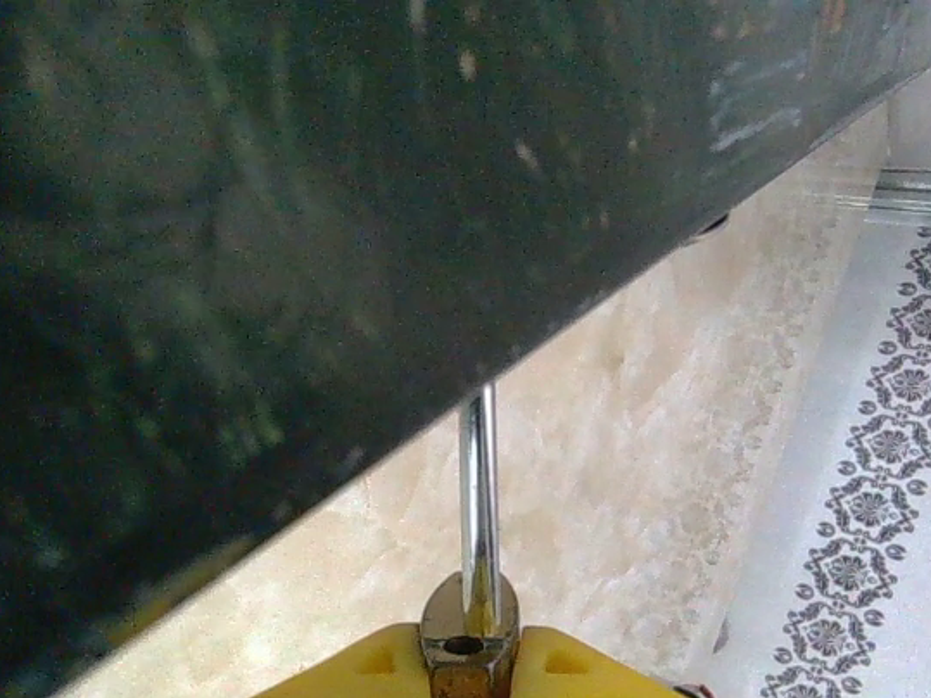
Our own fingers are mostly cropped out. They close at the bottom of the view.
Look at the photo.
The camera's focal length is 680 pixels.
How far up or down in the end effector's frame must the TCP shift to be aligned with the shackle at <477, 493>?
0.8 inches up

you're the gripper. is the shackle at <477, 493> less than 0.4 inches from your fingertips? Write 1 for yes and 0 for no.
0

